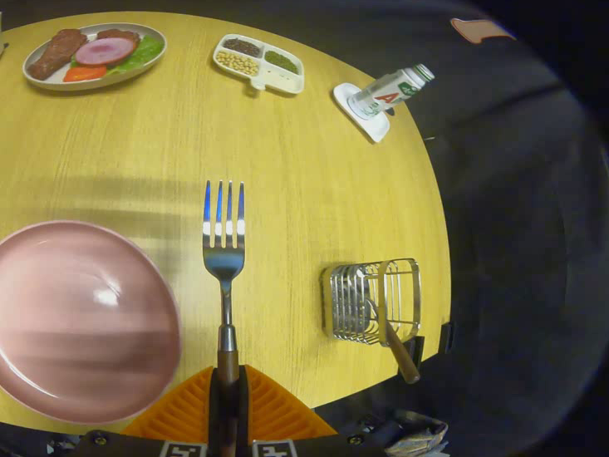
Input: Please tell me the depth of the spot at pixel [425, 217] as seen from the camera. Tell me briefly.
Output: Around 56.7 centimetres.
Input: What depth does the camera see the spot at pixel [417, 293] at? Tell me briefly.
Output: It's about 29.4 centimetres away.
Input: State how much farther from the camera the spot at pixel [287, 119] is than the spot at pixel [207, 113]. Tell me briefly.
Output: Depth difference is 7.7 centimetres.
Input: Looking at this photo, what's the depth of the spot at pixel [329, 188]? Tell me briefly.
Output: 38.7 centimetres from the camera.
